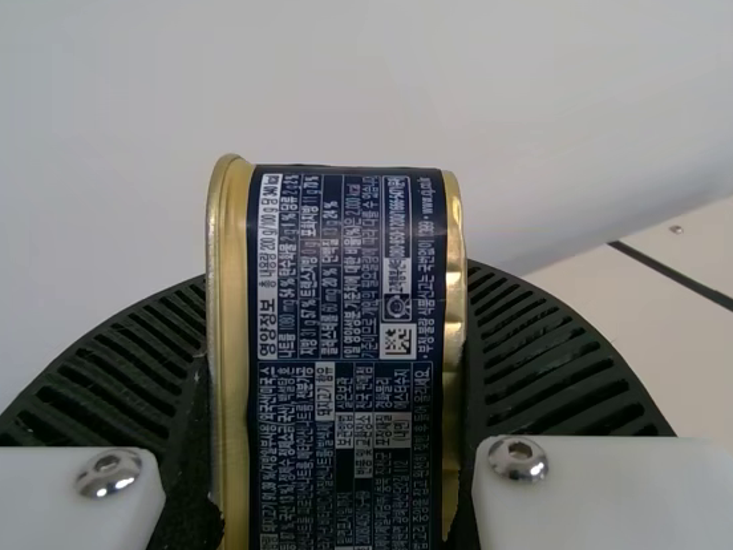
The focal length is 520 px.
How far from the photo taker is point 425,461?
0.324 feet

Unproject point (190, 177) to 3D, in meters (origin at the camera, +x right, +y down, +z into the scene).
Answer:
(-0.122, -0.068, 0.362)

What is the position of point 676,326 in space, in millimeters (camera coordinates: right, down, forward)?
(271, 45, 440)

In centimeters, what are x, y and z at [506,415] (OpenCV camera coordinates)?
(2.3, 2.3, 8.3)

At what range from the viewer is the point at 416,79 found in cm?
38.8

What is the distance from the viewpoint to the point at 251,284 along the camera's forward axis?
0.10 metres

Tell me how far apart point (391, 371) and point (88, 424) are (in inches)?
2.01

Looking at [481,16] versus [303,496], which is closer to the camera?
[303,496]

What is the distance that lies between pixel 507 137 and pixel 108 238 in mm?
332

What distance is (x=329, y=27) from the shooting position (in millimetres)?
344

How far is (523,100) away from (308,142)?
193 millimetres

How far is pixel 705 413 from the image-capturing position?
0.37 meters

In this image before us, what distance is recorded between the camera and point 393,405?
9.8 centimetres

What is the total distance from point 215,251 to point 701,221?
625 mm

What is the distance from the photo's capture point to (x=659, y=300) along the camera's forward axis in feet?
1.53

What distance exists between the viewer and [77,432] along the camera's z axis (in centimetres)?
8.2

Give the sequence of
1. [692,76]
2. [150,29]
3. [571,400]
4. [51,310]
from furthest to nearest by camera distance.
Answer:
[692,76] → [51,310] → [150,29] → [571,400]

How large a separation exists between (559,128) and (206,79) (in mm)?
314

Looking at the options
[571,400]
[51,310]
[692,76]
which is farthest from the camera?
[692,76]

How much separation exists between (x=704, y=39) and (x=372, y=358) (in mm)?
560

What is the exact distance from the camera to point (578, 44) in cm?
42.8

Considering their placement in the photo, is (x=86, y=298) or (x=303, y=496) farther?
(x=86, y=298)

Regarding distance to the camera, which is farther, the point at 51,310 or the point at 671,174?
the point at 671,174
